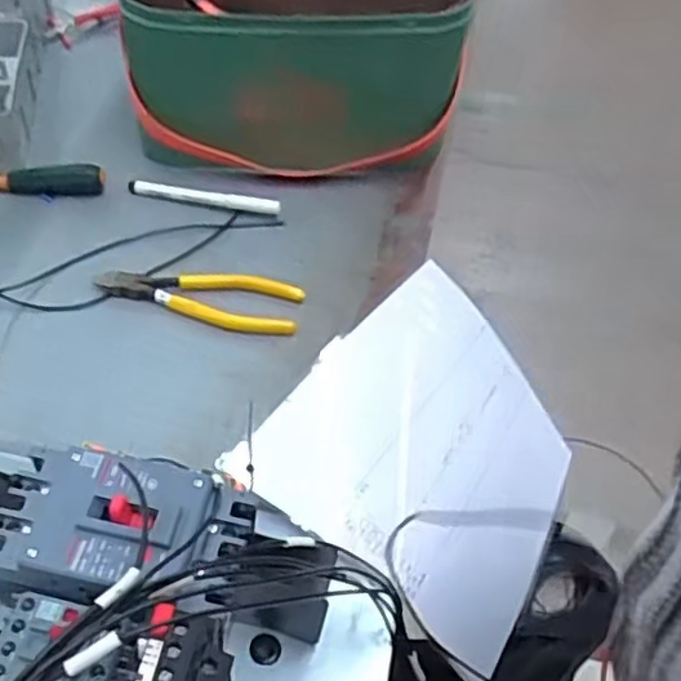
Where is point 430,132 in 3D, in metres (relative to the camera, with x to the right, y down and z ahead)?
(0.076, -0.184, 0.733)

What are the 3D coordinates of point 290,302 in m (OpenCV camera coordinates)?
(-0.041, -0.028, 0.601)

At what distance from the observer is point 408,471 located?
497 mm

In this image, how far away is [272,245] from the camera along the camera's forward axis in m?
0.64

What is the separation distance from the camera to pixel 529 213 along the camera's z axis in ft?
5.90

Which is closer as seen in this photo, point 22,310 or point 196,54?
point 22,310

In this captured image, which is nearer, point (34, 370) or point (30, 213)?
point (34, 370)

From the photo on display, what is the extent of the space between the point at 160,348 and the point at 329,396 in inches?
5.49

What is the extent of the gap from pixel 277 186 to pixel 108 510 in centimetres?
41.2

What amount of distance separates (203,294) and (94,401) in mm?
125

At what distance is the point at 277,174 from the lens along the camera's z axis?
0.71 metres

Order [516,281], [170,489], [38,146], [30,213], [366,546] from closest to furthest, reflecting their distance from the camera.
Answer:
1. [170,489]
2. [366,546]
3. [30,213]
4. [38,146]
5. [516,281]

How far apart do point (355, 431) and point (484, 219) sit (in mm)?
1303

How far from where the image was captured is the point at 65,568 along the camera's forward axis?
339mm

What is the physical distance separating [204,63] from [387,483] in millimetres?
400

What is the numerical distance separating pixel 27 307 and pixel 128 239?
0.12m

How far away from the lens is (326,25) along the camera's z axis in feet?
2.09

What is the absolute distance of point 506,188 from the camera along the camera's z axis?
181.9cm

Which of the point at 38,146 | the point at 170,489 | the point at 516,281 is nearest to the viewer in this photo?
the point at 170,489

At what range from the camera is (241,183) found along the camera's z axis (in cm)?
69.5

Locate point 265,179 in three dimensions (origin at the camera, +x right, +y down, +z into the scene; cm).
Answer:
(-7.1, -14.2, 70.2)

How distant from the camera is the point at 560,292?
1.77 metres

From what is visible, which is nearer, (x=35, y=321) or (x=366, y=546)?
(x=366, y=546)
